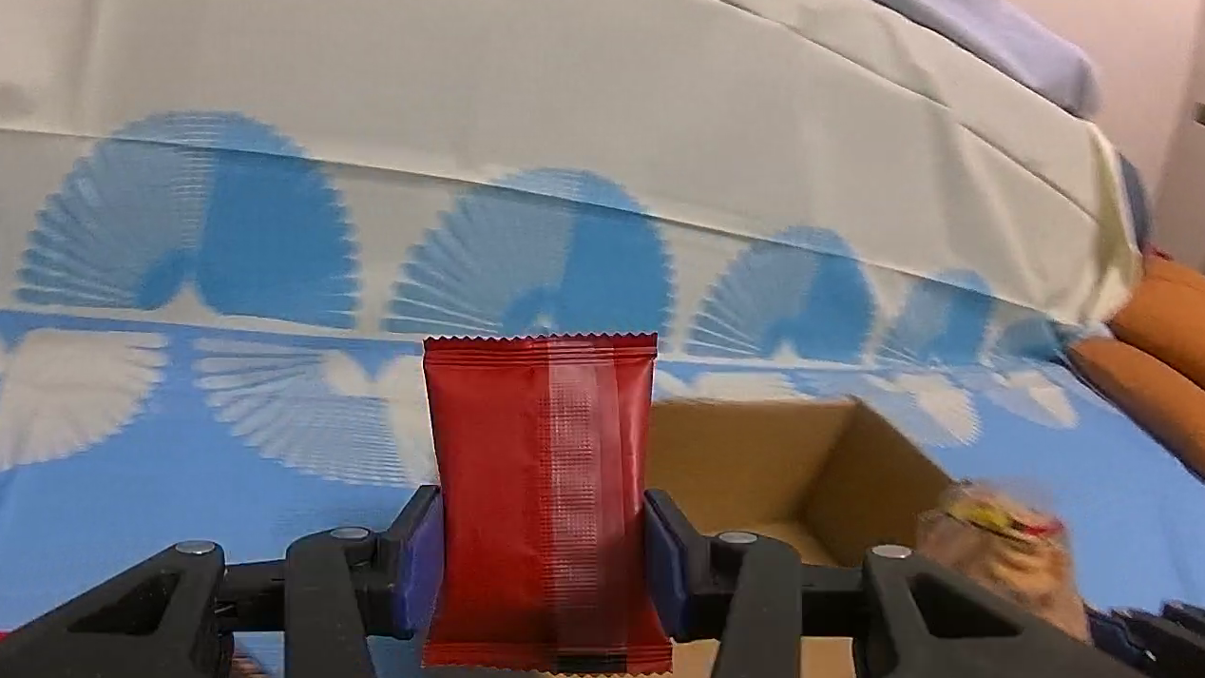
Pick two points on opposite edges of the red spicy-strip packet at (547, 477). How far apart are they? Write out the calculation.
Actual span ~ 7.4 cm
Endpoints: (547, 337), (547, 670)
Span in pixels = 670 - 337 = 333 px
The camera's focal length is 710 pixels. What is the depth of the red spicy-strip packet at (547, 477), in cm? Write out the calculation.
Depth = focal length * actual span / span in pixels = 710 * 7.4 / 333 = 15.8 cm
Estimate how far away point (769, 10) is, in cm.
63.8
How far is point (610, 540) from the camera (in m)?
0.14
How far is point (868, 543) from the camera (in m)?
0.42
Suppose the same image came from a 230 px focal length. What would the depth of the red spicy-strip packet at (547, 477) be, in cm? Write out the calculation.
Depth = focal length * actual span / span in pixels = 230 * 7.4 / 333 = 5.1 cm
